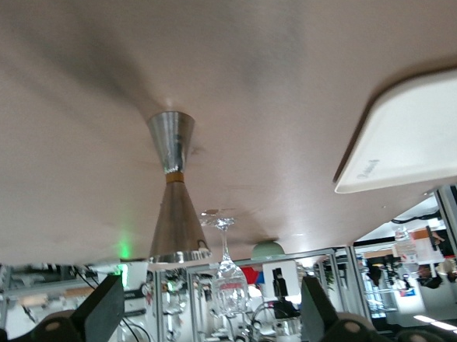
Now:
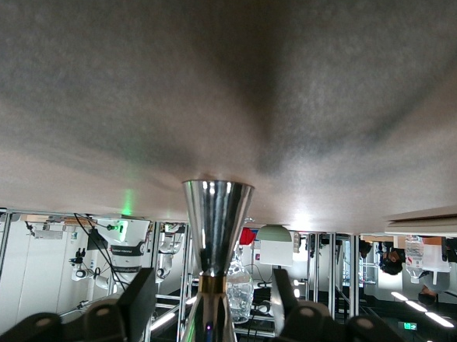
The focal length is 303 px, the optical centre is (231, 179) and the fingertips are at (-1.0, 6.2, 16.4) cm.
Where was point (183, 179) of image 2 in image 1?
[147, 116]
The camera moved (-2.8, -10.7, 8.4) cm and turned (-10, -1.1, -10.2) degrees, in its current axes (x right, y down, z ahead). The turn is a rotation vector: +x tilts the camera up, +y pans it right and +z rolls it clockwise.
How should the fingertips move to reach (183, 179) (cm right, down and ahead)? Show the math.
Match in image 1: (147, 116)
Lens distortion: small
With the camera's turn undone = (147, 116) rotated by (10, 1.1, 10.2) degrees = (167, 44)
Shift in y = 44 - 179 = -135 px
Pixels from centre = 44 - 179 = -135 px
Depth = (focal length * move down - pixels from centre * move ahead) / shift = (303 * (-10.7) - (-135) * 8.4) / (-135) = (-3242.1 - (-1134)) / (-135) = -2108.1 / (-135) = 15.6 cm
Right of the camera = (x - centre x) * depth / focal length = (183 - 231) * 15.6 / 303 = -2.5 cm
Down from the camera = (y - centre y) * depth / focal length = (179 - 179) * 15.6 / 303 = 0.0 cm
Offset = (right, down, depth) - fingertips = (-2.5, 0.0, 15.6) - (-1.0, 6.2, 16.4) = (-1.5, -6.2, -0.8) cm
Between the fingers? no
